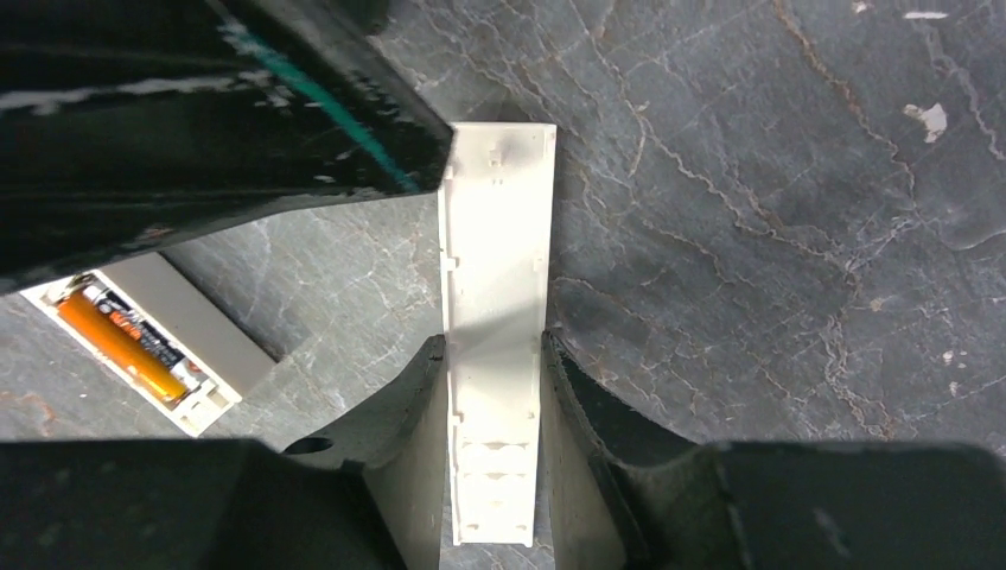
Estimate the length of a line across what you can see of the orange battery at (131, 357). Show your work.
Actual size ≈ 4.3 cm
Edges: (65, 299), (178, 398)
Apparent size = √((178 - 65)² + (398 - 299)²) = 150 px
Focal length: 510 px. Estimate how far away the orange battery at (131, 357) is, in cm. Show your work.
Distance from the camera = focal length × actual size / apparent size = 510 × 4.3 / 150 = 14.6 cm
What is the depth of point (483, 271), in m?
0.14
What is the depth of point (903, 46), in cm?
11.1
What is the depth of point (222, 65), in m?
0.06
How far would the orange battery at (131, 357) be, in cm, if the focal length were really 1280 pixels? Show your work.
Distance from the camera = focal length × actual size / apparent size = 1280 × 4.3 / 150 = 36.7 cm
